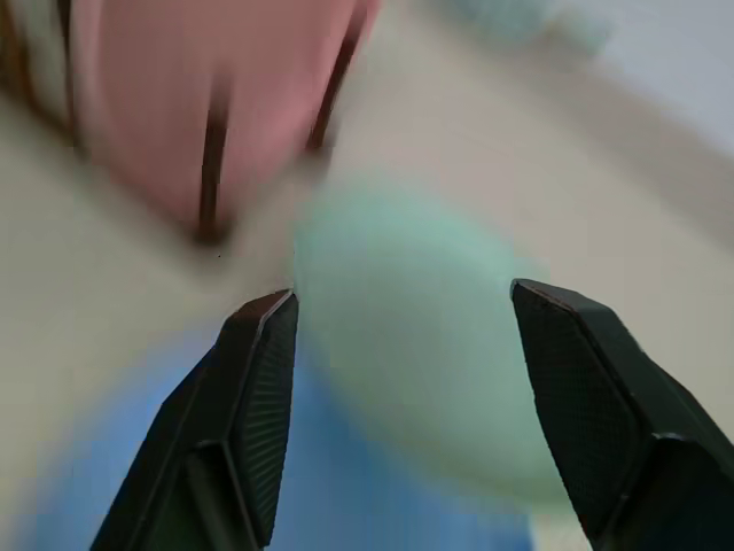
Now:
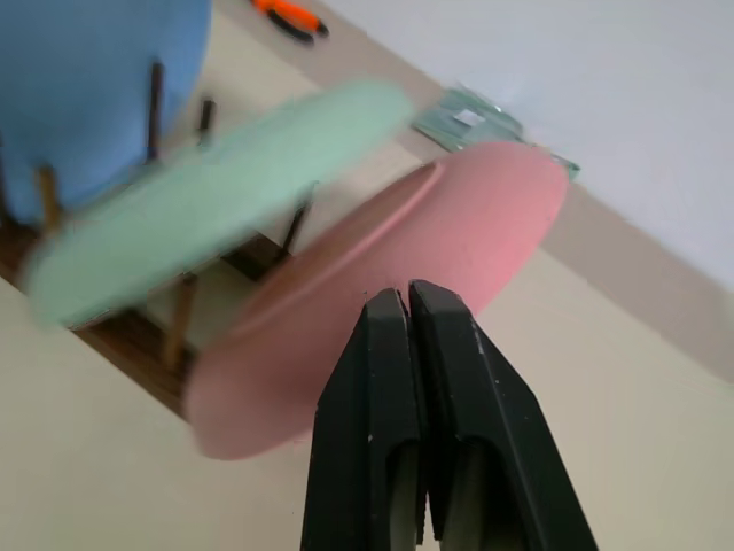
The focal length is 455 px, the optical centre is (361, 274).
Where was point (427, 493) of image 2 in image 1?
on the gripper
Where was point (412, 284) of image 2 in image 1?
on the gripper
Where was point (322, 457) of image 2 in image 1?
on the gripper
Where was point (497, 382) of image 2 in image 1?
on the gripper
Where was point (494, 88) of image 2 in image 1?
out of view
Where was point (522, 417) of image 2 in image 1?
on the gripper
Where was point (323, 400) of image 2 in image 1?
on the gripper
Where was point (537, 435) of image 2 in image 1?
on the gripper
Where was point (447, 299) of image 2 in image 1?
on the gripper
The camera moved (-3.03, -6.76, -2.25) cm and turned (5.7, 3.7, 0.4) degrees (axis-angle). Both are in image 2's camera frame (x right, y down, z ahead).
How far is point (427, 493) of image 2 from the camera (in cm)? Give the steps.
Match in image 1: it moves with the camera, so can't triangulate
Depth by eye ≈ 6.6 cm
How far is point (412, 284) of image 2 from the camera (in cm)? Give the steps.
Match in image 1: it moves with the camera, so can't triangulate
Depth by eye ≈ 9.7 cm
